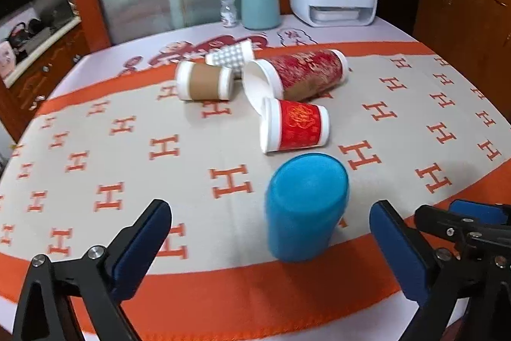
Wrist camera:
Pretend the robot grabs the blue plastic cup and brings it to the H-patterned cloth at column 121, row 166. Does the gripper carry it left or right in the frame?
left
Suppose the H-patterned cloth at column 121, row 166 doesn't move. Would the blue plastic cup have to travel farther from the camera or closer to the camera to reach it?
farther
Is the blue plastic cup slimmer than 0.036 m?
no
